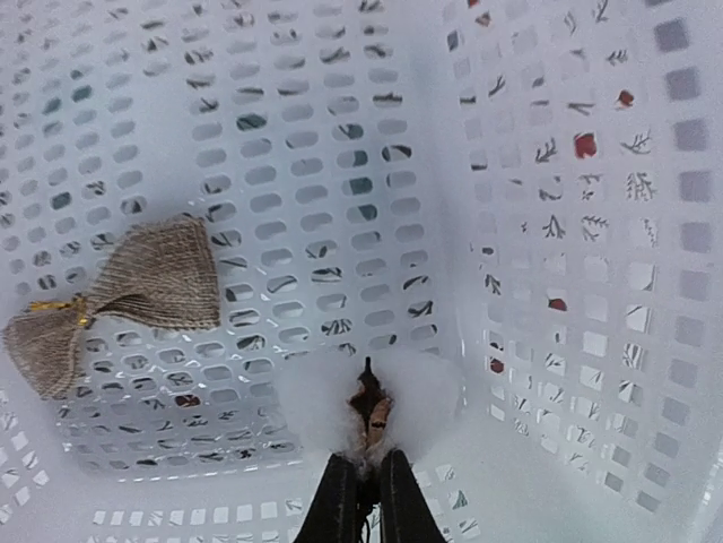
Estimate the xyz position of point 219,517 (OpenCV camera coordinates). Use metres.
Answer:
(-0.057, 0.099, 0.125)

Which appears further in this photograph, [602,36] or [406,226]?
[406,226]

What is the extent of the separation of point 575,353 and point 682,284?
0.042 m

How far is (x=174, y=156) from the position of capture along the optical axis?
0.119 metres

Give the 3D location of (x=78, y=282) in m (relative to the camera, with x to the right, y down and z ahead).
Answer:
(-0.109, 0.005, 0.119)

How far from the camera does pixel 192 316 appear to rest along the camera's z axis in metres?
0.122

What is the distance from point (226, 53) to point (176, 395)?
129 mm

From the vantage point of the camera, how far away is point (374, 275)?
13.7cm

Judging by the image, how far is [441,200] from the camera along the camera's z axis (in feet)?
0.442

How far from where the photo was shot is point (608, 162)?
0.075 metres

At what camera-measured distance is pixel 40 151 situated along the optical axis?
0.108 m

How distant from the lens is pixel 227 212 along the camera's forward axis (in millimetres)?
126

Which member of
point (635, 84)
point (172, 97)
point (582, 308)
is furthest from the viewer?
point (172, 97)

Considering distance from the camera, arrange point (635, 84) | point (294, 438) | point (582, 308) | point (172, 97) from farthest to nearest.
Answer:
point (294, 438) > point (172, 97) > point (582, 308) > point (635, 84)

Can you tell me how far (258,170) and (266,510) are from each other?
0.128 metres

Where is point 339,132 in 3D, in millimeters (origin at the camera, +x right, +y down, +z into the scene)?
(-8, -47, 127)

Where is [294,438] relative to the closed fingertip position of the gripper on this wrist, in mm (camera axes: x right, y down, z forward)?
(-29, 16, 51)

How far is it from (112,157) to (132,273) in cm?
4.4

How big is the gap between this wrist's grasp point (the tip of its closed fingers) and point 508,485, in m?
0.060

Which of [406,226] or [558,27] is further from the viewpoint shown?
[406,226]

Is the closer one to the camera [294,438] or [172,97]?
[172,97]

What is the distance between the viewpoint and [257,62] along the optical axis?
118mm

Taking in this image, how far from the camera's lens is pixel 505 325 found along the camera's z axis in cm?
12.6

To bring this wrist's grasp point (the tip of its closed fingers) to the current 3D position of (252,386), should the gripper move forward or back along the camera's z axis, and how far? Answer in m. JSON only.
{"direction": "forward", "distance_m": 0.044}

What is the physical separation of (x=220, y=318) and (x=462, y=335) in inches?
3.56

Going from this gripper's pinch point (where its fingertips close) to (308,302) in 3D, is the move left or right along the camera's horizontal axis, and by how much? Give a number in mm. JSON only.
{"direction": "left", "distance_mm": 21}

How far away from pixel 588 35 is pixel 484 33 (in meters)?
0.039
